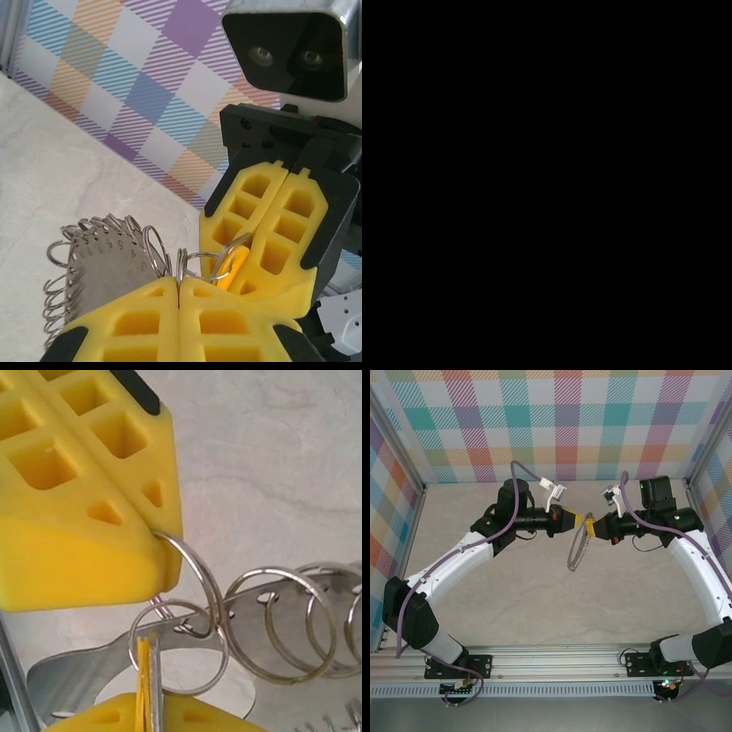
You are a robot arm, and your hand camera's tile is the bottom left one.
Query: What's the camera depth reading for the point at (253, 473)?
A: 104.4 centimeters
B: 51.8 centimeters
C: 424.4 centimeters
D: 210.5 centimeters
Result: B
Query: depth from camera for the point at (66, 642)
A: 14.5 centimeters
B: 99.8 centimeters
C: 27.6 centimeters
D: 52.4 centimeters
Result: D
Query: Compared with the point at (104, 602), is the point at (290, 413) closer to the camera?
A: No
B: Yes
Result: A
